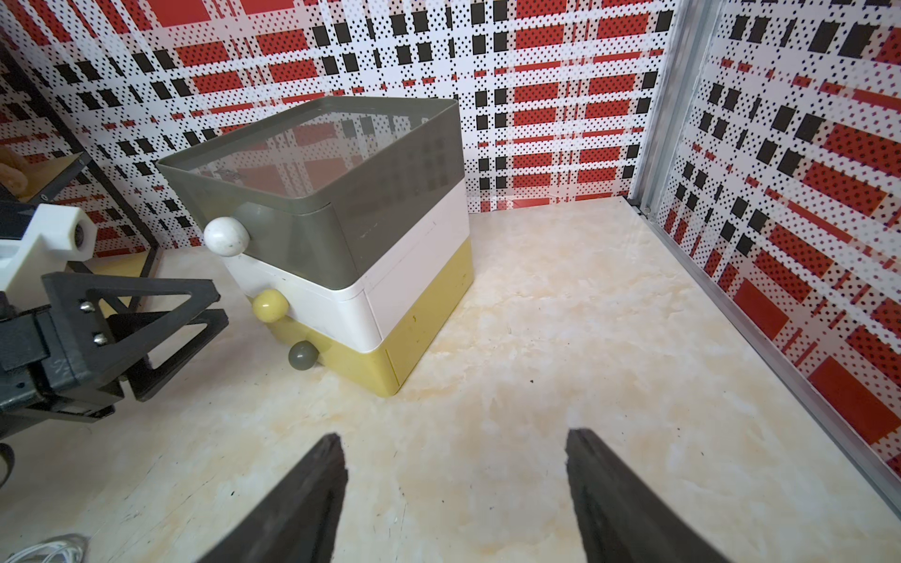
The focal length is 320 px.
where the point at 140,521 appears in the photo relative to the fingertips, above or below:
below
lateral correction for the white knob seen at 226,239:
left
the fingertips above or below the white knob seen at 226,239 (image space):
below
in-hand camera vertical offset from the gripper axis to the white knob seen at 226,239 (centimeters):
up 0.7
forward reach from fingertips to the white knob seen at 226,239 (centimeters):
15.7
